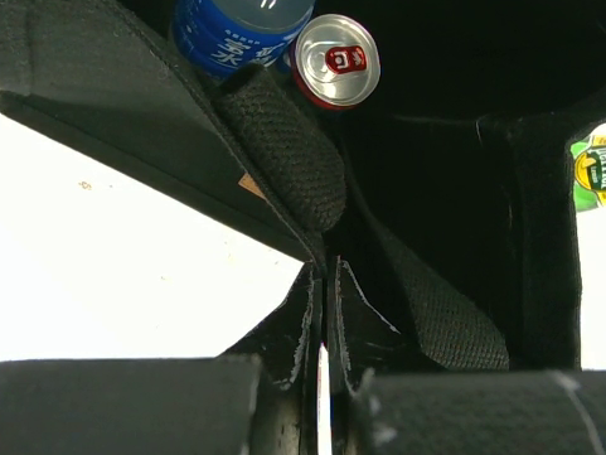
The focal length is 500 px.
In this photo, of point (585,189) and point (371,37), the one closer to the camera is point (371,37).
The z-distance from the camera to the red-topped can at (338,59) is 27 cm.
The range from the camera to point (291,207) is 12 cm.
Relative to the camera, point (218,49) sits at a depth of 26 cm.
